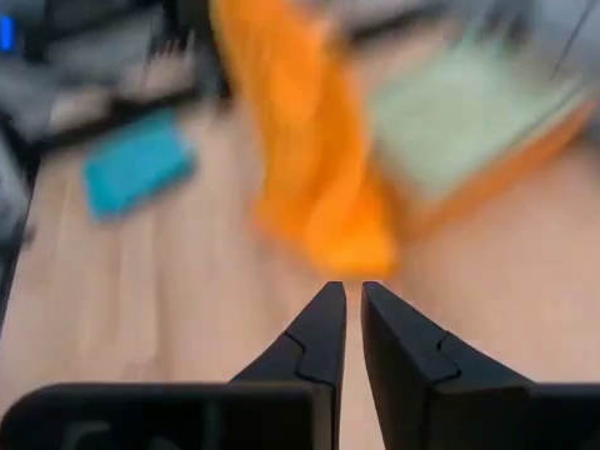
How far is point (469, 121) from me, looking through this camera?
about 44.0 centimetres
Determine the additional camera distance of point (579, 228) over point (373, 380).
about 30.4 centimetres
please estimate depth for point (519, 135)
about 40.9 centimetres
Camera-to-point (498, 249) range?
about 40.8 centimetres
